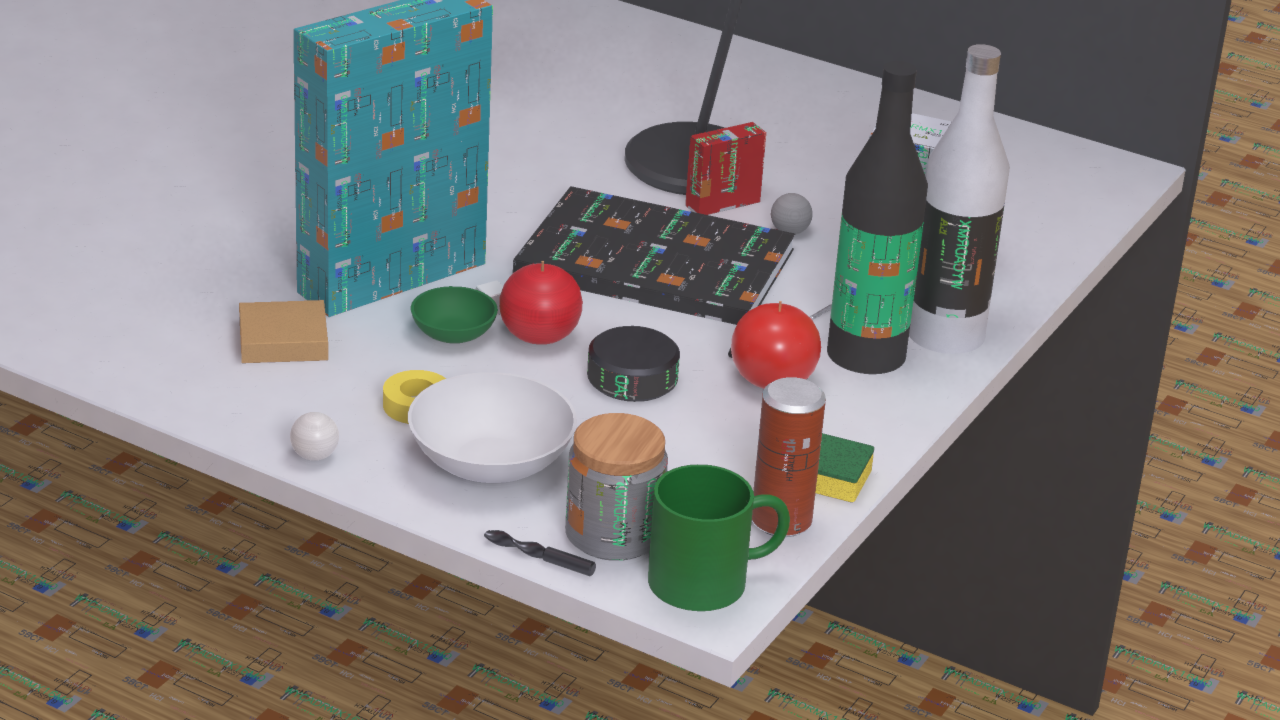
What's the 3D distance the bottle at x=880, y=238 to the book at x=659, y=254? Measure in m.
approximately 0.29 m
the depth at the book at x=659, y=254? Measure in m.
approximately 2.67 m
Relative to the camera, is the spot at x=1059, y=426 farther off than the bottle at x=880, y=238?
yes
